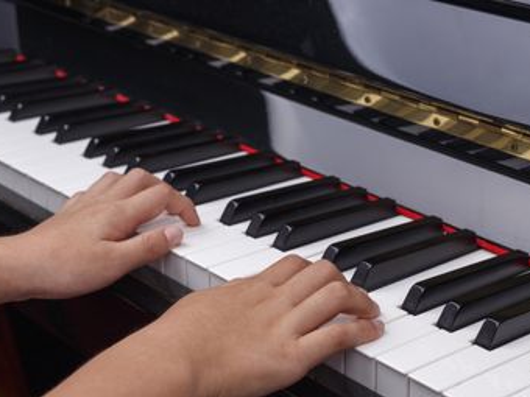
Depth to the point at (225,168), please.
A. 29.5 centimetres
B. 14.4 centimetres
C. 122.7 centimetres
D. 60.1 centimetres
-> C.
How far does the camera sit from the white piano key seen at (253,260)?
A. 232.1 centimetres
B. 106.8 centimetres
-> B.
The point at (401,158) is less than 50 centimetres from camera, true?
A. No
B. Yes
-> A.
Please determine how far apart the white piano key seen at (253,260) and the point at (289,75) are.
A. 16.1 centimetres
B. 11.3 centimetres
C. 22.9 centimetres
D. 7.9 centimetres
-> C.
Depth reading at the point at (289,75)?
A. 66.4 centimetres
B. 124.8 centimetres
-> B.
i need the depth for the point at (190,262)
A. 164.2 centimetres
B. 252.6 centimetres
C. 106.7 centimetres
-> C.
